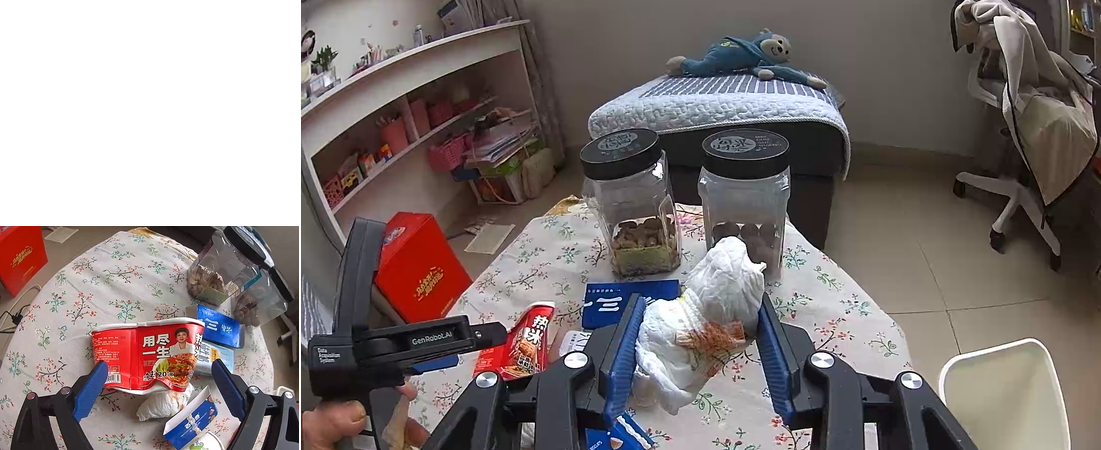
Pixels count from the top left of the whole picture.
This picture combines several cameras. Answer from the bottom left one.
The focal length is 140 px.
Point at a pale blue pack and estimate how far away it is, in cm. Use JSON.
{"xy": [226, 356], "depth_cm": 21.9}
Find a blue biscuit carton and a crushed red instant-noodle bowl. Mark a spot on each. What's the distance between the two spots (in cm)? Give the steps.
Blue biscuit carton: at (189, 421), depth ≈ 15.6 cm
Crushed red instant-noodle bowl: at (149, 355), depth ≈ 15.1 cm
Difference in the image plane ≈ 11.3 cm
Depth difference = 15.6 - 15.1 = 0.5 cm
Straight-line distance = √(difference in the image plane² + depth difference²) = √(11.3² + 0.5²) = 11.3 cm
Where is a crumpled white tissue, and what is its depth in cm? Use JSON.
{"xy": [162, 402], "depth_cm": 16.2}
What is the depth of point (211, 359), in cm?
20.5
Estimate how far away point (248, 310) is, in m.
0.284
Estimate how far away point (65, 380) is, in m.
0.150
